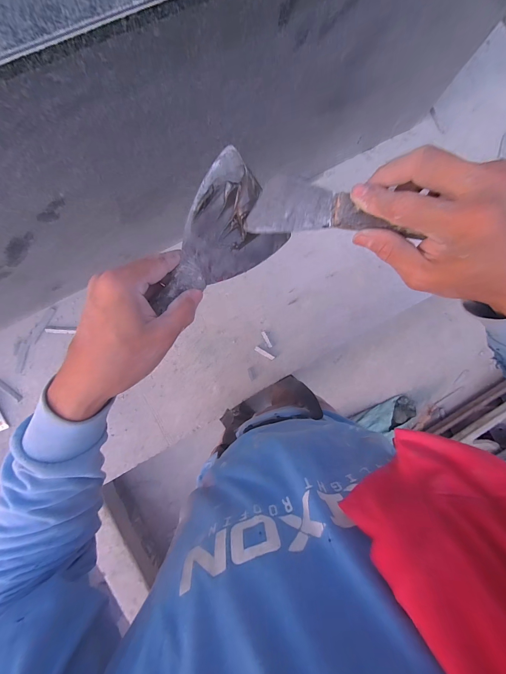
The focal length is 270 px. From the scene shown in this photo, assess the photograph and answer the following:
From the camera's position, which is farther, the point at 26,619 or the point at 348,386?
the point at 348,386

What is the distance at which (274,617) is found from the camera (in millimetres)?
157

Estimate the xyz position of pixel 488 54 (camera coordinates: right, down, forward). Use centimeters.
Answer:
(69.2, -82.9, 80.2)

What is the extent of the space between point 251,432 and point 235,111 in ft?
1.509

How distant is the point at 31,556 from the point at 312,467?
24.6 cm

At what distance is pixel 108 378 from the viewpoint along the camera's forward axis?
0.638 feet

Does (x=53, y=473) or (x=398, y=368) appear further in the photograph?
(x=398, y=368)

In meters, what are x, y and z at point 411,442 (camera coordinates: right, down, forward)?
(0.122, 0.081, 0.210)

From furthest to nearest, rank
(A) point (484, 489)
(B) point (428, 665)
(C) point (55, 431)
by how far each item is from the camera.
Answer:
(C) point (55, 431), (A) point (484, 489), (B) point (428, 665)

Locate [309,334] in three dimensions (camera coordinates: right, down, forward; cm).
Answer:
(14.3, -0.7, 69.5)

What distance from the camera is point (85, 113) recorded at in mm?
306

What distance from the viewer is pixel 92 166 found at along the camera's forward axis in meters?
0.372

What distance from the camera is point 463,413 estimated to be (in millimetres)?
1438

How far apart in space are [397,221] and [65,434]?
0.915ft

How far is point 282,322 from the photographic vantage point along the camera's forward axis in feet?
2.252

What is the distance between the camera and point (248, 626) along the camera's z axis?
0.517 feet

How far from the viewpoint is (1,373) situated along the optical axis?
2.109 ft

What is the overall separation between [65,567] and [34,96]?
44.5 cm

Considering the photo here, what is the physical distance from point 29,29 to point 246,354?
21.97 inches

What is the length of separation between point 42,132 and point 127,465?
618 millimetres

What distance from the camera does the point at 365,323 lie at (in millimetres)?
695

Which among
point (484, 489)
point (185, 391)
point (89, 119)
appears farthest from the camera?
point (185, 391)

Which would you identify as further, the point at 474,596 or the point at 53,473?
the point at 53,473
